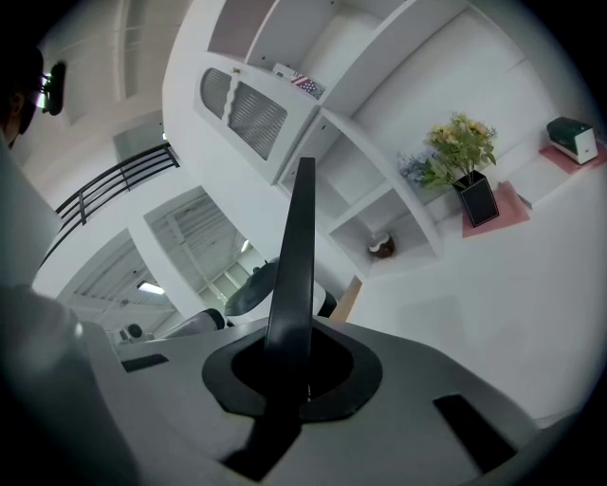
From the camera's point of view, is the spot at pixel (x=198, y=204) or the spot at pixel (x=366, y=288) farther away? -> spot at pixel (x=198, y=204)
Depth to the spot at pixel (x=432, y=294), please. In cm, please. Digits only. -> 26.2
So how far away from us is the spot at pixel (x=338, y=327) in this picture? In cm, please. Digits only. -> 8.7
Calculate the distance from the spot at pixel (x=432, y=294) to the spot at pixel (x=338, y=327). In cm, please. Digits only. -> 34.1
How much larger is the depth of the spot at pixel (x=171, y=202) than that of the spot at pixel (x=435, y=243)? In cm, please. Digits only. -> 101.5
